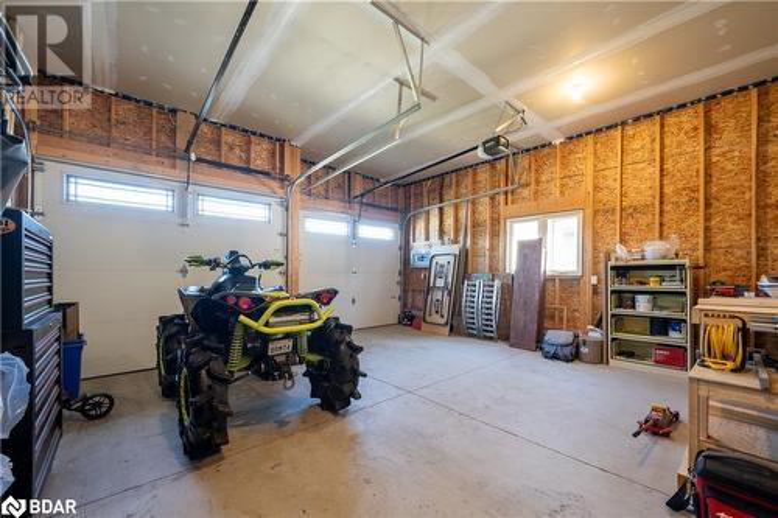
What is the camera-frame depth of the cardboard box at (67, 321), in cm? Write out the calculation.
Edges: (65, 301), (74, 340)
Real span across the view: about 36.2 cm
Span in the image = sqrt((74 - 65)^2 + (340 - 301)^2) = 40 px
Focal length: about 320 px
Distance = focal length * real span / span in the image = 320 * 36.2 / 40 = 289.6 cm
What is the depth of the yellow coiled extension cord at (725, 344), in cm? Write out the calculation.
Edges: (725, 322), (725, 371)
Real span across the view: about 29.2 cm
Span in the image = 371 - 322 = 49 px
Distance = focal length * real span / span in the image = 320 * 29.2 / 49 = 190.7 cm
